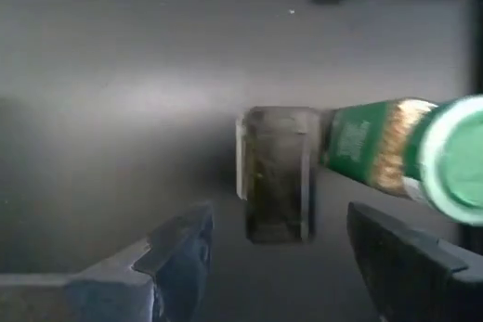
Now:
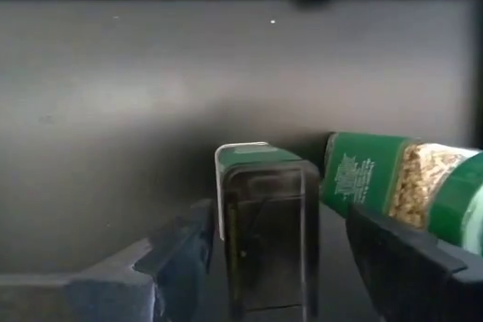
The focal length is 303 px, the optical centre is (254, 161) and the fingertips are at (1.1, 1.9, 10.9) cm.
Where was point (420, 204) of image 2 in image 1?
[400, 145]
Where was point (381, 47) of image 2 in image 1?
[384, 39]
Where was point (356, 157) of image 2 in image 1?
[355, 122]
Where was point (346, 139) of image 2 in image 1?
[348, 111]
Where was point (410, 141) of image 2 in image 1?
[395, 100]
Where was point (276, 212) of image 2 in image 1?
[285, 148]
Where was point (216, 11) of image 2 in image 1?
[244, 4]
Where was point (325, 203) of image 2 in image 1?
[327, 167]
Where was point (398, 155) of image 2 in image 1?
[386, 112]
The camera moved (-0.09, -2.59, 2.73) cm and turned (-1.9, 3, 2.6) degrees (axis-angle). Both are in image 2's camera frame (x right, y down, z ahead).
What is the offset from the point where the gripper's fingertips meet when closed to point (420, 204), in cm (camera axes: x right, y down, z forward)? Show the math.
Same point in image 1: (400, 145)
Lens distortion: small
Corrected for the turn = (400, 145) rotated by (1.9, -3, -2.6) degrees = (380, 129)
Shift in y = 129 - 204 = -75 px
Pixels from centre = 129 - 161 = -32 px
Depth = (focal length × move down - pixels from centre × move ahead) / shift = (303 × (-2.59) - (-32) × 2.73) / (-75) = (-784.77 - (-87.36)) / (-75) = -697.41 / (-75) = 9.3 cm
Right of the camera = (x - centre x) × depth / focal length = (420 - 254) × 9.3 / 303 = 5.1 cm
Down from the camera = (y - centre y) × depth / focal length = (204 - 161) × 9.3 / 303 = 1.3 cm
From the fingertips = (right, down, depth) - fingertips = (5.1, 1.3, 9.3) - (1.1, 1.9, 10.9) = (4.0, -0.6, -1.6) cm
Between the fingers? maybe
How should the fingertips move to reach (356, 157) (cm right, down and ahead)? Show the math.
Same point in image 1: (355, 122)
Lens distortion: small
Corrected for the turn = (355, 122) rotated by (1.9, -3, -2.6) degrees = (336, 108)
Shift in y = 108 - 157 = -49 px
Pixels from centre = 108 - 161 = -53 px
Depth = (focal length × move down - pixels from centre × move ahead) / shift = (303 × (-2.59) - (-53) × 2.73) / (-49) = (-784.77 - (-144.69)) / (-49) = -640.08 / (-49) = 13.1 cm
Right of the camera = (x - centre x) × depth / focal length = (356 - 254) × 13.1 / 303 = 4.4 cm
Down from the camera = (y - centre y) × depth / focal length = (157 - 161) × 13.1 / 303 = -0.2 cm
From the fingertips = (right, down, depth) - fingertips = (4.4, -0.2, 13.1) - (1.1, 1.9, 10.9) = (3.3, -2.1, 2.2) cm
Between the fingers? no
